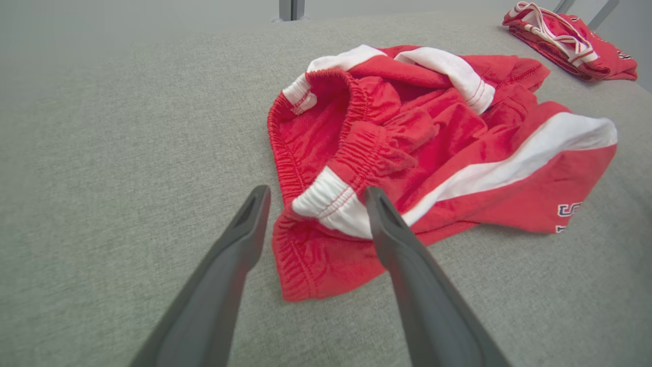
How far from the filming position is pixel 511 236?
175 millimetres

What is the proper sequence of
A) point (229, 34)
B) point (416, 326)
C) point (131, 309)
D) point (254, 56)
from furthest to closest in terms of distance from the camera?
point (229, 34), point (254, 56), point (131, 309), point (416, 326)

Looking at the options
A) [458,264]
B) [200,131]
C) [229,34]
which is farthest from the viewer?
[229,34]

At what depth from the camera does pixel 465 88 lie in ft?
0.656

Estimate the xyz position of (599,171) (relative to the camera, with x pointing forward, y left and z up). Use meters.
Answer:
(0.169, -0.196, 0.003)

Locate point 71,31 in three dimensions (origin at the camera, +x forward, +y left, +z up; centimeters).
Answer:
(45.4, 49.2, 27.8)

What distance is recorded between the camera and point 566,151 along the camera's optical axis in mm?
162

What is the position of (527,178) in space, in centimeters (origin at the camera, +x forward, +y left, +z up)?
(14.8, -12.3, -0.2)

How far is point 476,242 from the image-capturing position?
0.554 feet

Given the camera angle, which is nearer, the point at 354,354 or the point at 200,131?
the point at 354,354

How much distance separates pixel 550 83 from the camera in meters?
0.297

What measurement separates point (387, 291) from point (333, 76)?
0.145 metres

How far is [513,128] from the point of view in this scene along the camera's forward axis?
0.168 metres

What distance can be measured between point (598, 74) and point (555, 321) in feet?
1.087

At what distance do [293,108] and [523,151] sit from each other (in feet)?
0.500

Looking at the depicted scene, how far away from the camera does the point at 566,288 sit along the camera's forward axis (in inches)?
6.34

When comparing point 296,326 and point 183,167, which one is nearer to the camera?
point 296,326

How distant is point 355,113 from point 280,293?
0.390 ft

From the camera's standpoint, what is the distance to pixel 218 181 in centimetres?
16.8

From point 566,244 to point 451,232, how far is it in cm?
10.1

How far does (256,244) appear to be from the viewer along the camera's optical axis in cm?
8.3

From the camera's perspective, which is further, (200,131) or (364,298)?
(200,131)
